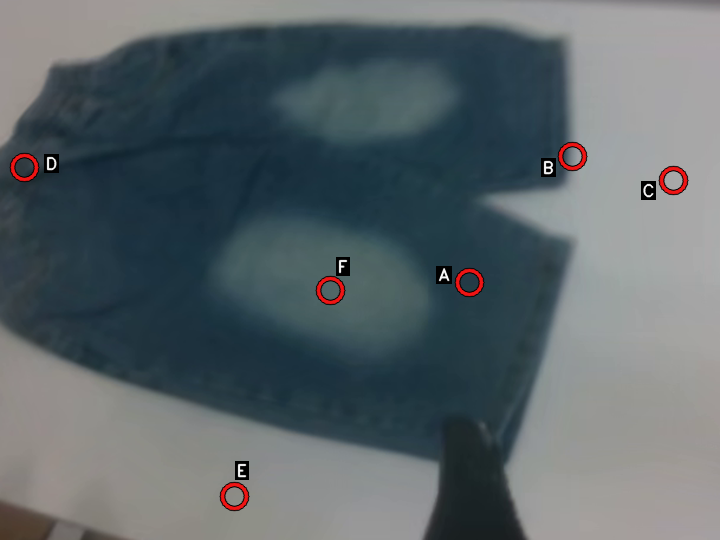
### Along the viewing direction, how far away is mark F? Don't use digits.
fifty-four centimetres

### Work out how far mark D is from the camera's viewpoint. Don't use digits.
sixty-four centimetres

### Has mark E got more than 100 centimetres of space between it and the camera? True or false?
false

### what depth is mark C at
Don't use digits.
fifty-five centimetres

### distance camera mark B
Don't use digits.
fifty-eight centimetres

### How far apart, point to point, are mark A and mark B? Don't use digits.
fourteen centimetres

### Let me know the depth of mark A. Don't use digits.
fifty-three centimetres

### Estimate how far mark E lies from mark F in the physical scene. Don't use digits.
sixteen centimetres

